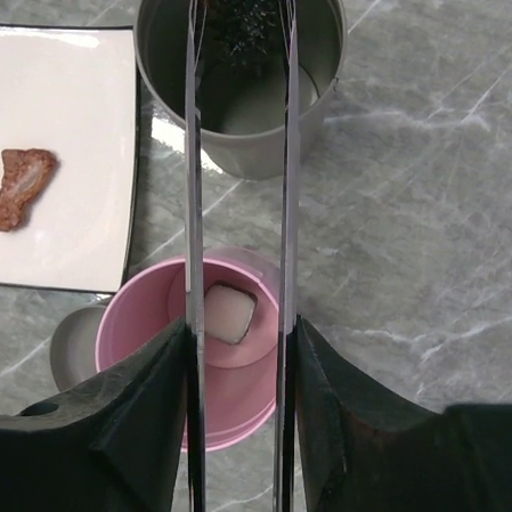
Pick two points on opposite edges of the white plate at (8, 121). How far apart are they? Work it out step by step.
Physical size ~ 21.4 cm
Endpoints: (0, 283), (13, 27)
Size in the image = sqrt((13 - 0)**2 + (283 - 27)**2) = 256 px
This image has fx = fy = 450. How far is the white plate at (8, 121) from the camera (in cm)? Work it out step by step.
Depth = focal length * physical size / size in the image = 450 * 21.4 / 256 = 37.6 cm
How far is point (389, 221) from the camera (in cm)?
37.6
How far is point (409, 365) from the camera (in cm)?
38.5
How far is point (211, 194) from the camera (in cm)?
38.2
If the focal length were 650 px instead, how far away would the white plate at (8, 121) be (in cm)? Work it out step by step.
Depth = focal length * physical size / size in the image = 650 * 21.4 / 256 = 54.3 cm
